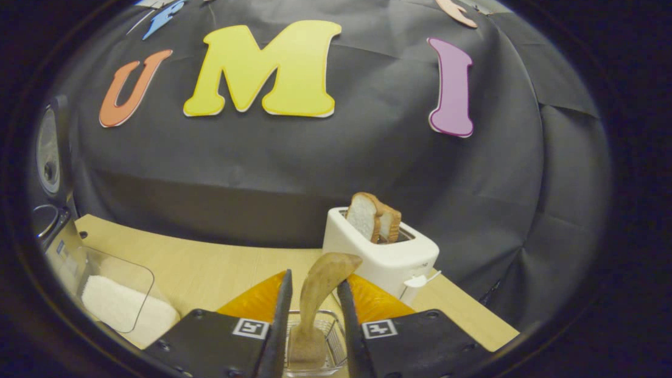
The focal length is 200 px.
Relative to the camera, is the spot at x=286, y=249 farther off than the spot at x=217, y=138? Yep
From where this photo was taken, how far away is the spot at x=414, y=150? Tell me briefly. Somewhere near 16 in.
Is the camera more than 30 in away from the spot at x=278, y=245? Nope
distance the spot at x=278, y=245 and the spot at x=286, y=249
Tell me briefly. Close to 1 in.
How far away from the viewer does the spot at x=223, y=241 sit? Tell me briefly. Roughly 16 in from the viewpoint.
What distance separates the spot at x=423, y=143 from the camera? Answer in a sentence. It's 16 in away.
